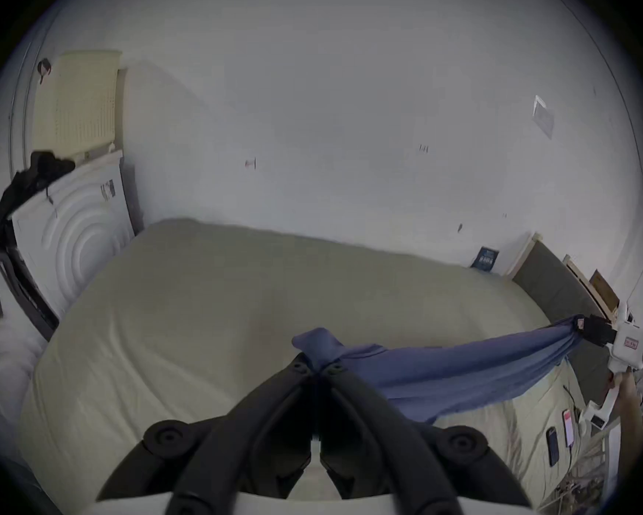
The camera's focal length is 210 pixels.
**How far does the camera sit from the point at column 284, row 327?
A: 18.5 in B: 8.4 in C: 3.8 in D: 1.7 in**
A: 18.5 in

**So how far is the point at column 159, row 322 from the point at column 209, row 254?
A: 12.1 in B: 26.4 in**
A: 12.1 in

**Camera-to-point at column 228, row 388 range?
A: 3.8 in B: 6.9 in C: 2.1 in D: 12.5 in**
D: 12.5 in

